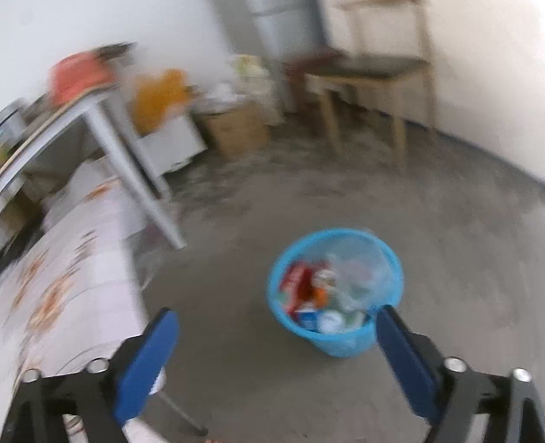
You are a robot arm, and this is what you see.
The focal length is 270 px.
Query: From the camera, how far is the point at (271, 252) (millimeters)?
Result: about 887 mm
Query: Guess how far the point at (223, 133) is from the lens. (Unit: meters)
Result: about 1.375 m
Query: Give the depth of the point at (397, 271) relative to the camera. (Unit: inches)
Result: about 17.4 in
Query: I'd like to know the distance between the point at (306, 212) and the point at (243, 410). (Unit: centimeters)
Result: about 69.7 cm
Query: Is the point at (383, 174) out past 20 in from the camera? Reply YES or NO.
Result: YES
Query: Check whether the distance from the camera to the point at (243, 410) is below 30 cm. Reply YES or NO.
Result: NO
